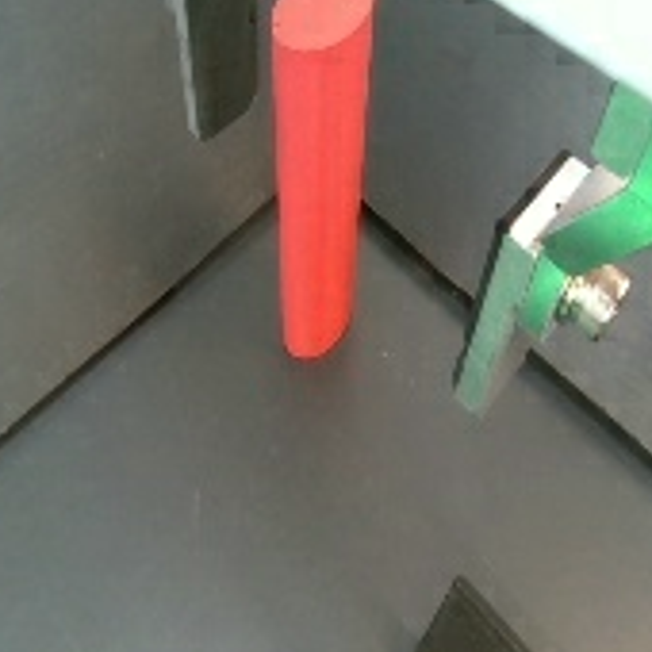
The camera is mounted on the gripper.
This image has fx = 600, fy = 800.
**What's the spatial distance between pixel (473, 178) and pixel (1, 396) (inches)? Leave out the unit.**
10.9

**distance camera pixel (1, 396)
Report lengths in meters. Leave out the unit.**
0.307

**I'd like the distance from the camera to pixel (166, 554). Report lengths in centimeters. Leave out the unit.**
29.0

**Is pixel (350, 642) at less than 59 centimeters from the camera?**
yep

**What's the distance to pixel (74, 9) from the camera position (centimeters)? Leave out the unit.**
32.3

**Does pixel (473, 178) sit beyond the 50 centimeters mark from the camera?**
nope

